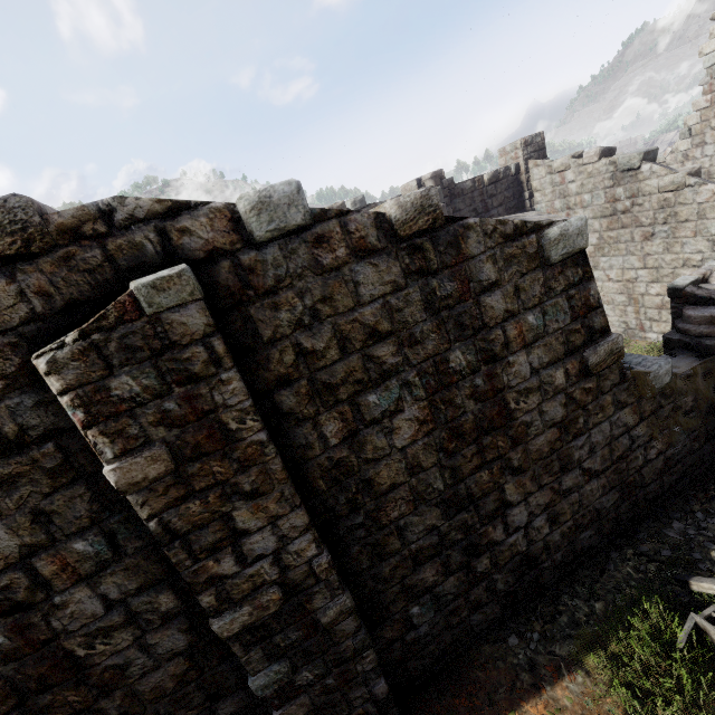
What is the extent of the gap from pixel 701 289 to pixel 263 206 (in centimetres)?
815

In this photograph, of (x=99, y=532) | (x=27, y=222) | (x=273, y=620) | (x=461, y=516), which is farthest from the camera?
(x=461, y=516)

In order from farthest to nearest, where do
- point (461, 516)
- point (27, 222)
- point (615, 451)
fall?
point (615, 451), point (461, 516), point (27, 222)

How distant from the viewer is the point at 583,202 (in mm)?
13289

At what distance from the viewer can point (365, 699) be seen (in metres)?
4.64

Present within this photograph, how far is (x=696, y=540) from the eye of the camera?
6.16m

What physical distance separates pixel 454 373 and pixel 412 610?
3533mm

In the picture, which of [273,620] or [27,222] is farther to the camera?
[273,620]

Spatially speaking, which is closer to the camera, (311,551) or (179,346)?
(179,346)

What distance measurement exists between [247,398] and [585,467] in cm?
561

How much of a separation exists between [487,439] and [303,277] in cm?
337

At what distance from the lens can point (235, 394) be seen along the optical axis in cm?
328

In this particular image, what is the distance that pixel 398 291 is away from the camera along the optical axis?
4.08 m

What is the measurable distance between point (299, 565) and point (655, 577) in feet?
19.6

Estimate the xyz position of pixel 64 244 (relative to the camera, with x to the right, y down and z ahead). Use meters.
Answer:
(-2.41, -0.93, 2.94)

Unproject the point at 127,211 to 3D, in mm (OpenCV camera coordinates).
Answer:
(-1955, -1242, 3045)

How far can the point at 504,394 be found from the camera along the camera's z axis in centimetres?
496

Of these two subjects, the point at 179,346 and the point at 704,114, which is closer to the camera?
the point at 179,346

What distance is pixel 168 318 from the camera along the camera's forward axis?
9.73 ft

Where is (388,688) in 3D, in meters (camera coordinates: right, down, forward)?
(0.41, 4.44, 4.79)

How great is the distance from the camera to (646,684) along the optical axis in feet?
15.3

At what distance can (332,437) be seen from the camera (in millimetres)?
4160

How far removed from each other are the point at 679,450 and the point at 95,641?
9.38m
